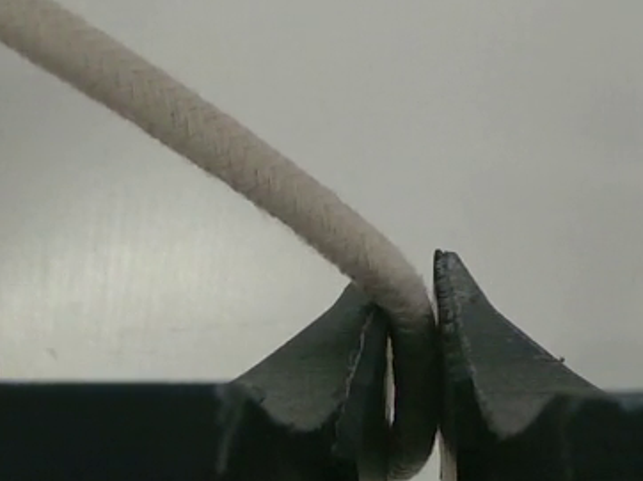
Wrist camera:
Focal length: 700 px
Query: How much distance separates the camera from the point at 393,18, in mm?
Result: 345 mm
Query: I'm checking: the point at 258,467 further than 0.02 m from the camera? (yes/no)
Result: yes
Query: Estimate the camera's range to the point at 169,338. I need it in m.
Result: 0.308 m
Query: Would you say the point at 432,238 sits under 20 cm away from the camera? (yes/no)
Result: no
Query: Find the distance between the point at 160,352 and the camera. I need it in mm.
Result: 307 mm
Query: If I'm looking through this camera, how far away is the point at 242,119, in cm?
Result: 31.1 cm
